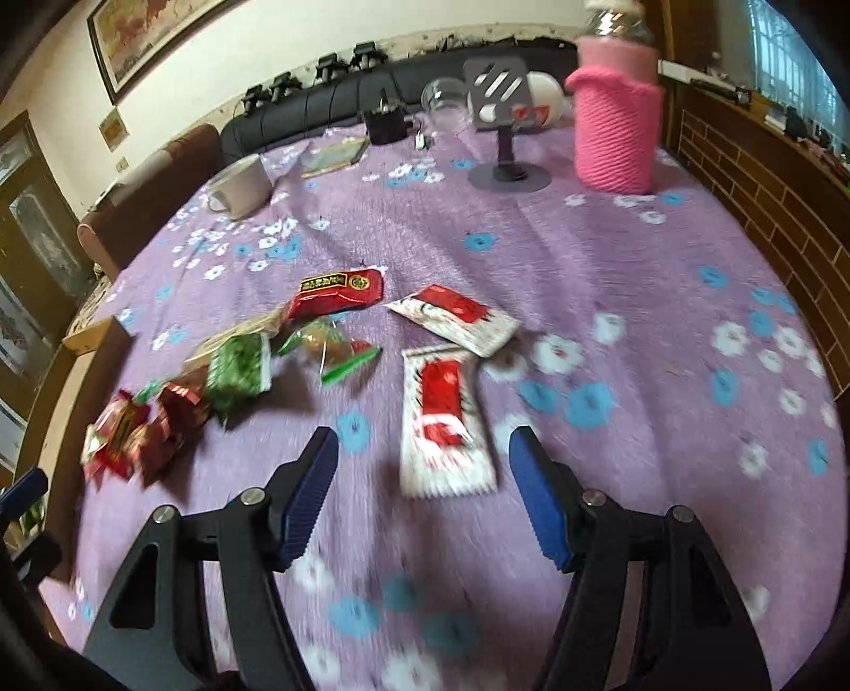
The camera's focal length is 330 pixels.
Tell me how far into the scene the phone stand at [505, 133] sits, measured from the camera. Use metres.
0.247
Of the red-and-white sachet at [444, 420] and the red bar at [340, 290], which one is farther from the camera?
red bar
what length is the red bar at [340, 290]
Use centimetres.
6.2
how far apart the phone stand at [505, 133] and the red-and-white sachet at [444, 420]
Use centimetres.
26.5
